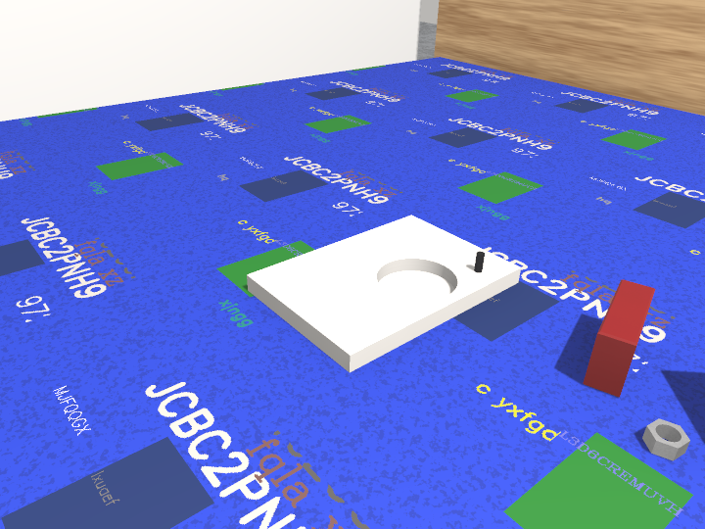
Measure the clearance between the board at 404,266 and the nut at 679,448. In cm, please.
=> 9.9
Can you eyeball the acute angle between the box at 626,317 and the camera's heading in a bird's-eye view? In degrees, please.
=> 31
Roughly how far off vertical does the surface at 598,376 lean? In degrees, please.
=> 0
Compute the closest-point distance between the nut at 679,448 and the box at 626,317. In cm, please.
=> 1.9
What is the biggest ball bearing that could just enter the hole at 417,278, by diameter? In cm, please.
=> 4.2
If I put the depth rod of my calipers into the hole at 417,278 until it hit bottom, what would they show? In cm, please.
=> 0.8
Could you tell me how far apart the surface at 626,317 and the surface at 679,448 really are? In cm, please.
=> 5.5
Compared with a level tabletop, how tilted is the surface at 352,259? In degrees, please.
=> 0
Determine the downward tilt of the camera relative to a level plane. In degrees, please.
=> 30
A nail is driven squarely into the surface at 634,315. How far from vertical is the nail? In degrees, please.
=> 0
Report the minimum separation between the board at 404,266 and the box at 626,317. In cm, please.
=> 5.3
